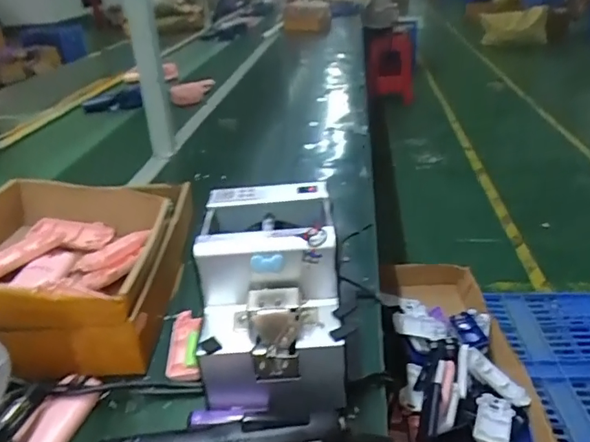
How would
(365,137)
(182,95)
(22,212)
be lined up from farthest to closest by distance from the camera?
(182,95) > (365,137) > (22,212)

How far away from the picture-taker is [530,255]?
1881 mm

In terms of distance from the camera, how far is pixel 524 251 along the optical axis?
1877mm

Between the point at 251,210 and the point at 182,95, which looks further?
the point at 182,95

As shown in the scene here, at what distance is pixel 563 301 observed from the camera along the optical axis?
1.064m

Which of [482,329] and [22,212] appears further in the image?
[482,329]

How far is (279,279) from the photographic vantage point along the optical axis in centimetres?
44.8

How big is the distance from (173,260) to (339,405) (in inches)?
12.57

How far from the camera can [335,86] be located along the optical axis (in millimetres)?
1527

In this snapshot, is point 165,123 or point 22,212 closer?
point 22,212

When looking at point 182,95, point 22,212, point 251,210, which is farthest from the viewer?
point 182,95

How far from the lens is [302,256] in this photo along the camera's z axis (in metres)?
0.432

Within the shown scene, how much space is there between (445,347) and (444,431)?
18.5 cm

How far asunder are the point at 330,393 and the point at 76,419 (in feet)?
0.744

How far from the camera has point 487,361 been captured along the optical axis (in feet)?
2.776

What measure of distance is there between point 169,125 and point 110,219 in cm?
38.7

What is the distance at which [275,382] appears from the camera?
0.424 meters

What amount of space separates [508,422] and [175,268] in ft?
1.818

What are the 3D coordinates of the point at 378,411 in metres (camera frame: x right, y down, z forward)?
(0.080, 0.181, 0.475)

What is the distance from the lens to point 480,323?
0.947 meters

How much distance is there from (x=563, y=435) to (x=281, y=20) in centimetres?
225.1

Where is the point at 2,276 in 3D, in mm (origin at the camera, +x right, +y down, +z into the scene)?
(-311, 59, 521)

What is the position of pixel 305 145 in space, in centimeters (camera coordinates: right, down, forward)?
(2.2, -16.1, 105.6)
